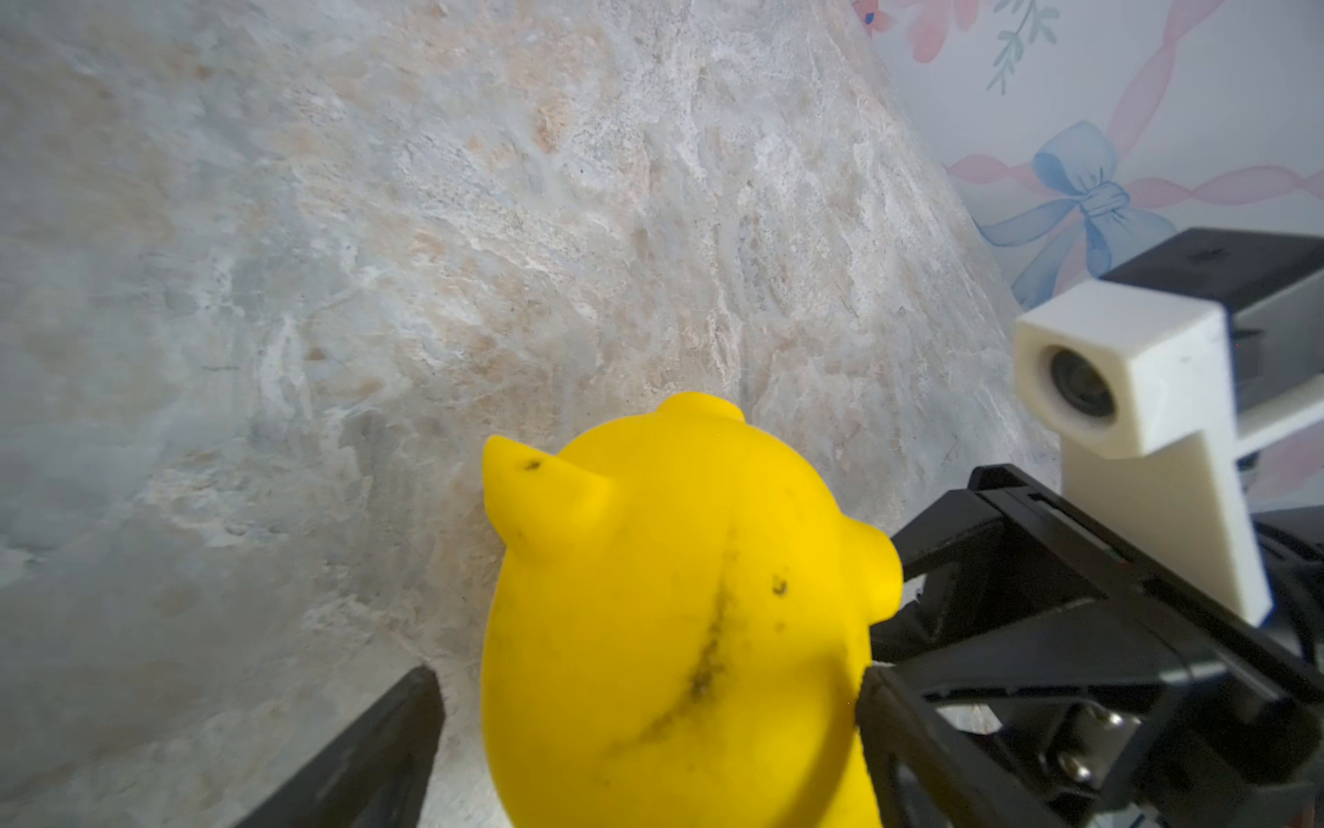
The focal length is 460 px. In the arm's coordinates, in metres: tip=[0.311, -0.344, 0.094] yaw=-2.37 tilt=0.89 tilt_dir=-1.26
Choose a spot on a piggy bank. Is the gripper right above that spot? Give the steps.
Piggy bank: pixel (696, 590)
Where the gripper would land: (652, 684)
Offset right in the image ~ 0.003 m
Offset up in the image ~ 0.017 m
Image right, in the arm's axes = (cos(yaw), sin(yaw)) = (cos(-2.37), sin(-2.37)) = (-0.717, -0.697)
Image up, in the arm's axes = (-sin(yaw), cos(yaw)) = (0.697, -0.717)
Move = offset right * image right + offset up * image up = 0.003 * (-0.717, -0.697) + 0.017 * (0.697, -0.717) = (0.010, -0.014) m
New position = tip + move = (0.311, -0.344) + (0.010, -0.014) = (0.321, -0.358) m
Length of the move = sqrt(0.010**2 + (-0.014)**2) = 0.017 m
Lined up (within 0.02 m)? 0.017 < 0.02, so yes
